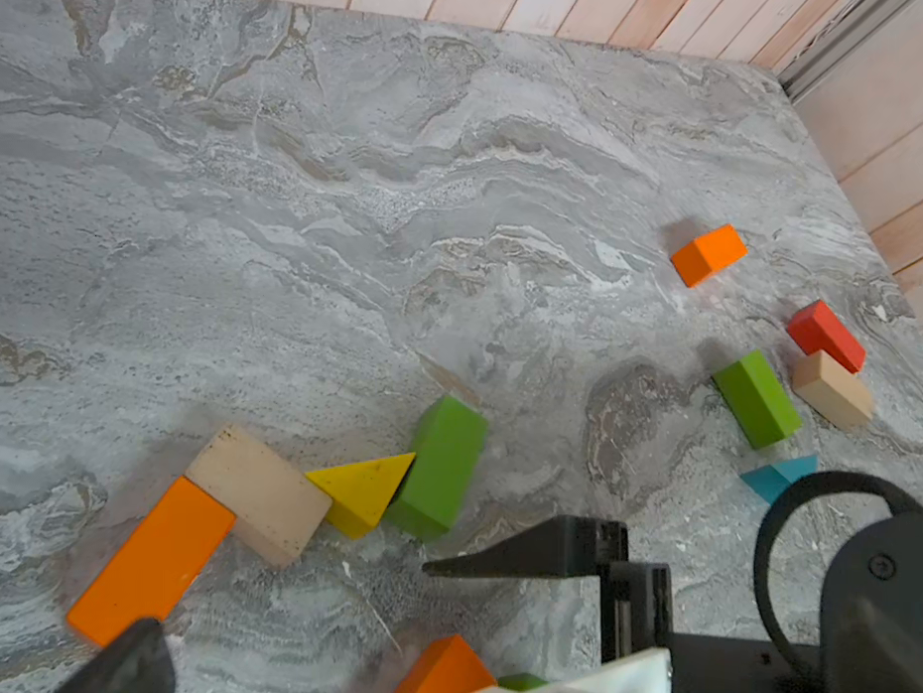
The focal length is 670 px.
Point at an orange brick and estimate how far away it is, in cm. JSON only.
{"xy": [144, 581], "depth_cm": 25.3}
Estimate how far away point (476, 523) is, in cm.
35.8
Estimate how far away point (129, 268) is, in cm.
33.1
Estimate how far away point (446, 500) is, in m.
0.32
